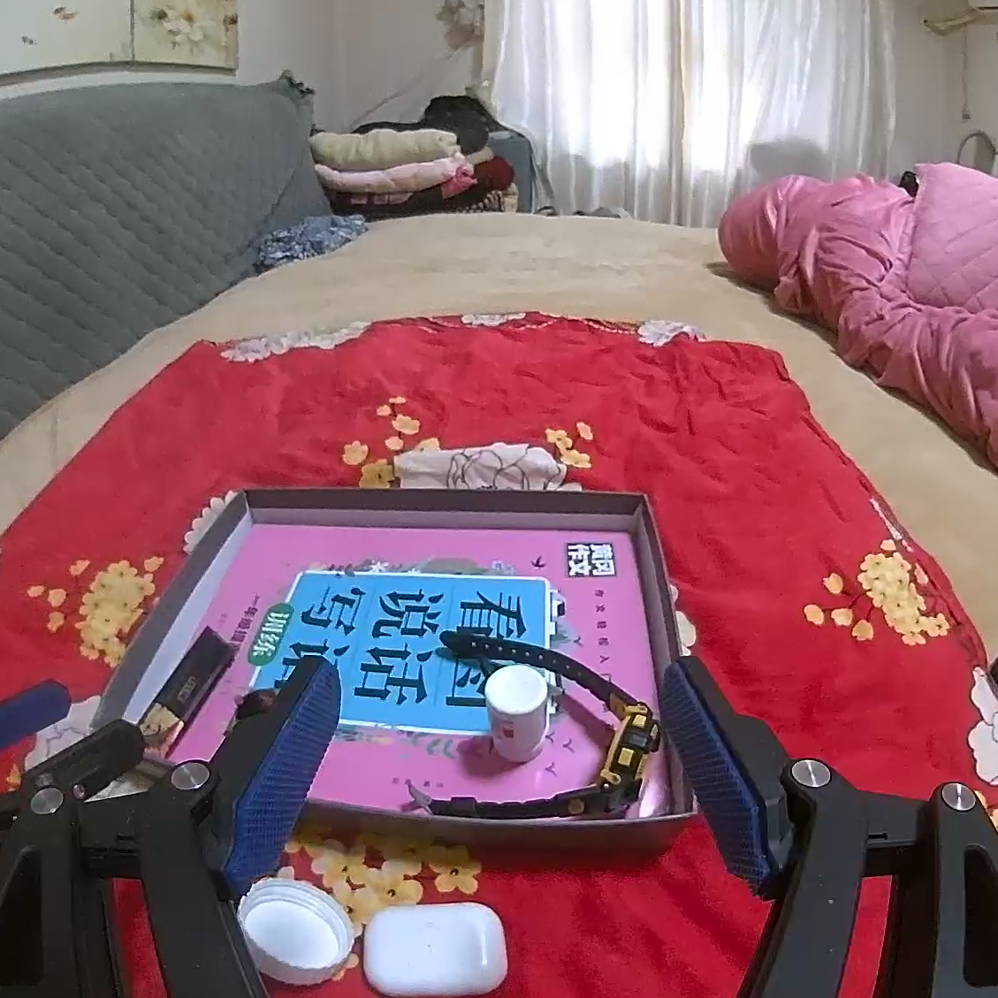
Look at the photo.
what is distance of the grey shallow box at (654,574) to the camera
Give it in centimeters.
The camera sees the grey shallow box at (654,574) at a depth of 31.9 cm.
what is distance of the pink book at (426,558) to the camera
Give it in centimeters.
The camera sees the pink book at (426,558) at a depth of 36.4 cm.
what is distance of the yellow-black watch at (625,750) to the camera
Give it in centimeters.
The camera sees the yellow-black watch at (625,750) at a depth of 20.3 cm.
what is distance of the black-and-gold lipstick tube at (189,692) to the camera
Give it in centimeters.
The camera sees the black-and-gold lipstick tube at (189,692) at a depth of 25.4 cm.
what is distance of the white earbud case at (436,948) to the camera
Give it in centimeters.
The camera sees the white earbud case at (436,948) at a depth of 16.8 cm.
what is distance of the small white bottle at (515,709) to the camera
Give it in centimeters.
The camera sees the small white bottle at (515,709) at a depth of 21.9 cm.
